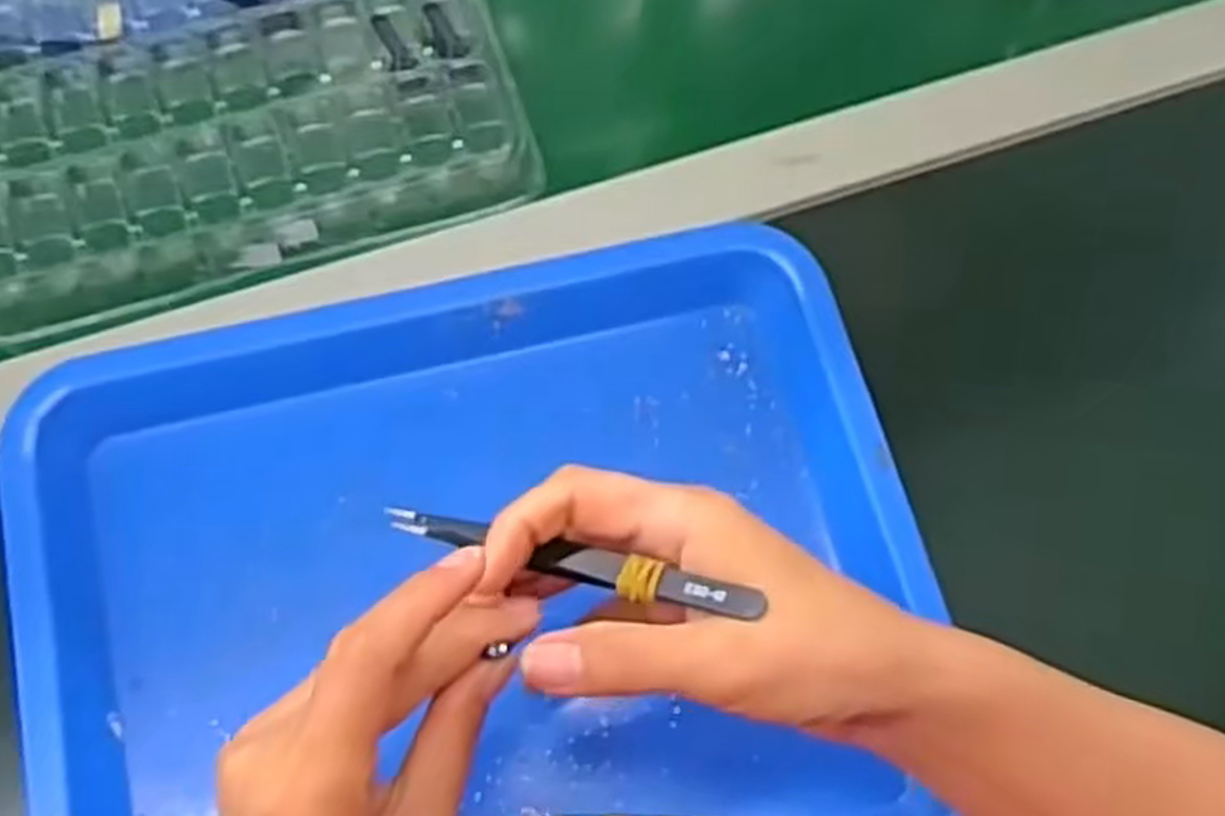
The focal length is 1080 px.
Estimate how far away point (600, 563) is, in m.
0.327
